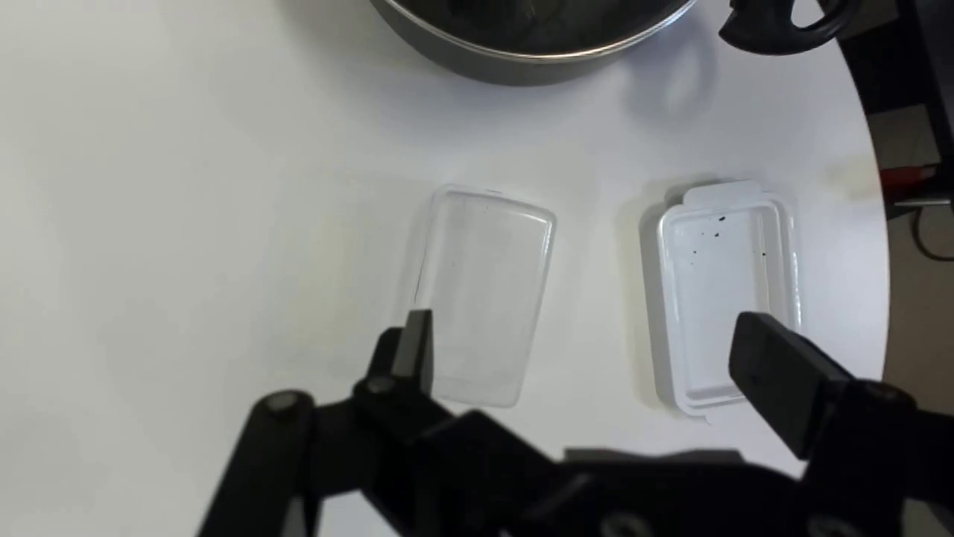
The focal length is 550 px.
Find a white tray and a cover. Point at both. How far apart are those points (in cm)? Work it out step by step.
White tray: pixel (718, 294), depth ~ 42.3 cm
Cover: pixel (487, 294), depth ~ 41.7 cm
Difference across the image ~ 17.9 cm
Depth difference = 42.3 - 41.7 = 0.6 cm
Straight-line distance = sqrt(difference across the image**2 + depth difference**2) = sqrt(17.9**2 + 0.6**2) = 17.9 cm
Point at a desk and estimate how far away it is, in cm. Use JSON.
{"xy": [224, 187], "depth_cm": 40.2}
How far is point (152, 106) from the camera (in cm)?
39.6
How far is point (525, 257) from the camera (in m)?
0.415
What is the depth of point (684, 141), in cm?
41.2
